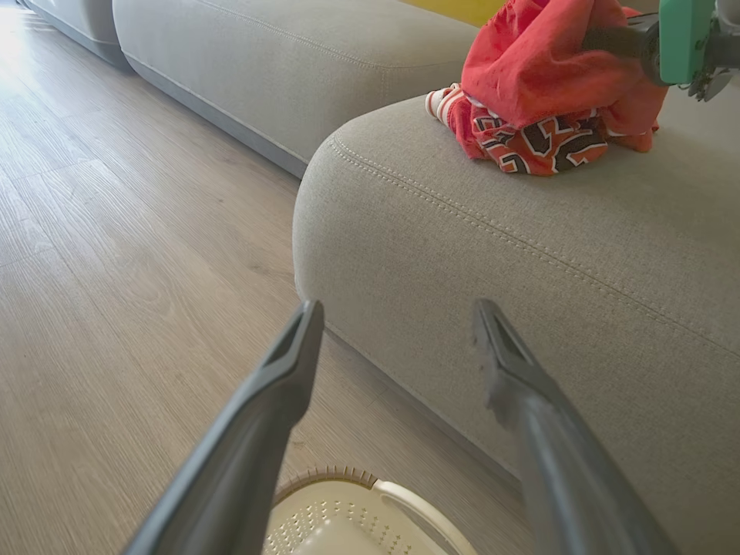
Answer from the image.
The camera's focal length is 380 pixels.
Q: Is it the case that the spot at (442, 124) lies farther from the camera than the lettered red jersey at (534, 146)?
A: yes
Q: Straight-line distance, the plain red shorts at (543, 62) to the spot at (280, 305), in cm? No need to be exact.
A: around 53 centimetres
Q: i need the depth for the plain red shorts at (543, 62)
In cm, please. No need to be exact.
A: around 26 centimetres
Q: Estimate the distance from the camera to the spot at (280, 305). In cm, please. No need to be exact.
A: around 66 centimetres
